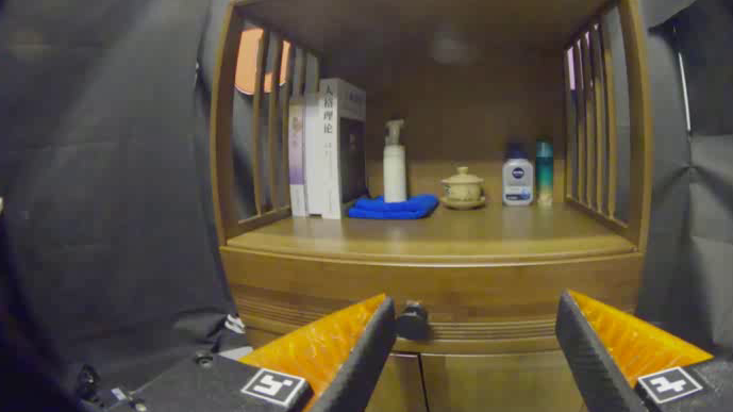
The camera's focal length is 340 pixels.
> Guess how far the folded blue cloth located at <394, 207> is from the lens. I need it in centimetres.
58.0
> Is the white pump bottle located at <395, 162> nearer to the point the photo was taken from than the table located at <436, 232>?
no
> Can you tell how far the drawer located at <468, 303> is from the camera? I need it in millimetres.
361
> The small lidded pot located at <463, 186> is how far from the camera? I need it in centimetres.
60.9
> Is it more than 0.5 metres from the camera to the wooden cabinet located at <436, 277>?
no
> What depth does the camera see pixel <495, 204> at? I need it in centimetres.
64.3
